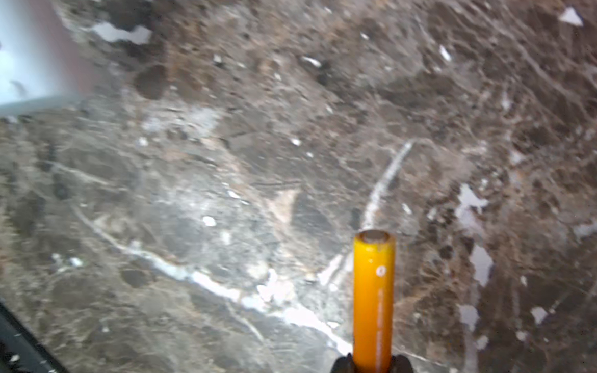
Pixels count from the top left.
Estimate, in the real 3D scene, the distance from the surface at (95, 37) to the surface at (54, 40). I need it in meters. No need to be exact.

I'd say 0.06 m.

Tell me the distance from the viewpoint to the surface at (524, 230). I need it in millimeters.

That's 123 mm.

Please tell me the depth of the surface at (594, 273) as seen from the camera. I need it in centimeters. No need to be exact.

11 cm or so.

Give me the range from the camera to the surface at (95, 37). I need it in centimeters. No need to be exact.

It's 19 cm away.

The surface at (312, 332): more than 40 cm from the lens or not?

no

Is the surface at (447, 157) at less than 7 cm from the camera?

no

